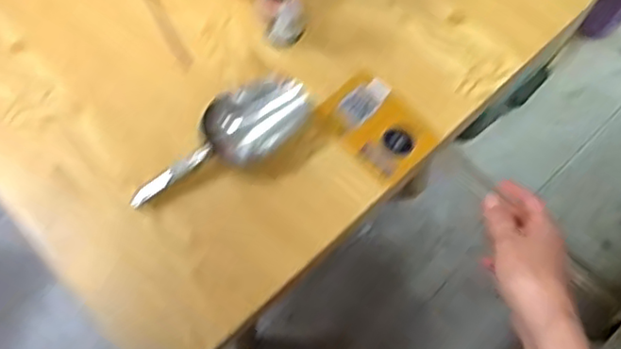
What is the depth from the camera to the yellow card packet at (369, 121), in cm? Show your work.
Edges: (340, 88), (419, 166)
Real span parallel to the image plane ≈ 12.7 cm
Apparent span = sqrt((419 - 340)^2 + (166 - 88)^2) = 111 px
Focal length ≈ 630 px
Distance = focal length * real span / apparent span = 630 * 12.7 / 111 = 72.1 cm
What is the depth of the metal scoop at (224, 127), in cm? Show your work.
Edges: (130, 204), (303, 85)
Real span parallel to the image plane ≈ 23.0 cm
Apparent span = sqrt((303 - 130)^2 + (204 - 85)^2) = 210 px
Distance = focal length * real span / apparent span = 630 * 23.0 / 210 = 69.0 cm
